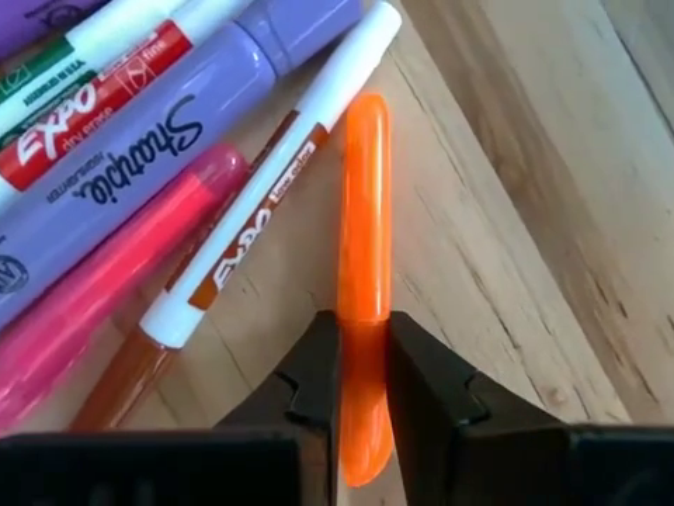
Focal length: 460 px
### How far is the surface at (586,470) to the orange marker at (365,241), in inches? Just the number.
2.7

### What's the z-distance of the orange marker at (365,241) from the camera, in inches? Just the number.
3.9

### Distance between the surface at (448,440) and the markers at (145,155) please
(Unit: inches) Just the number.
3.0

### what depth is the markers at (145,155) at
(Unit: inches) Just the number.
3.6

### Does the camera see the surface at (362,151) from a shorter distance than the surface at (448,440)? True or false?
False

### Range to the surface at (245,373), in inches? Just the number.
4.3

